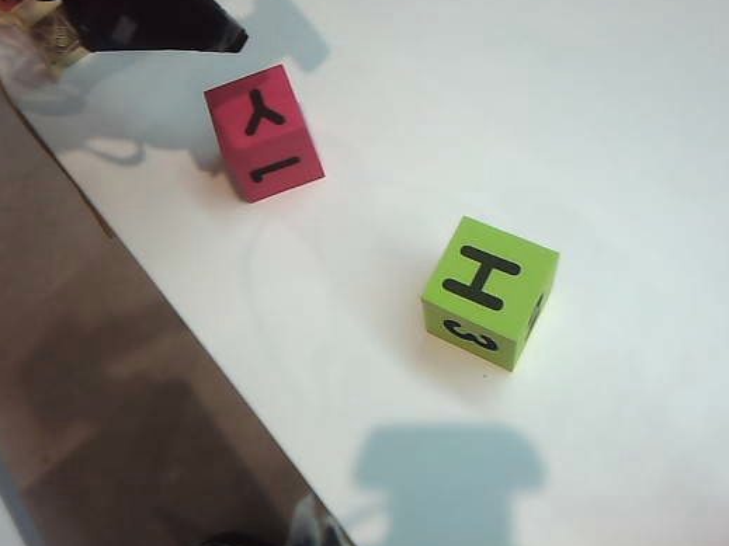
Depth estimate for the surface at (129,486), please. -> Roughly 44.1 inches from the viewpoint.
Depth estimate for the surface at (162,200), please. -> Roughly 16.5 inches from the viewpoint.
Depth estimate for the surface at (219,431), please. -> Roughly 44.5 inches from the viewpoint.
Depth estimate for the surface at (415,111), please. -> Roughly 16.5 inches from the viewpoint.
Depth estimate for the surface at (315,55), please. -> Roughly 17.8 inches from the viewpoint.
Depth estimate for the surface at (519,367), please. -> Roughly 13.1 inches from the viewpoint.
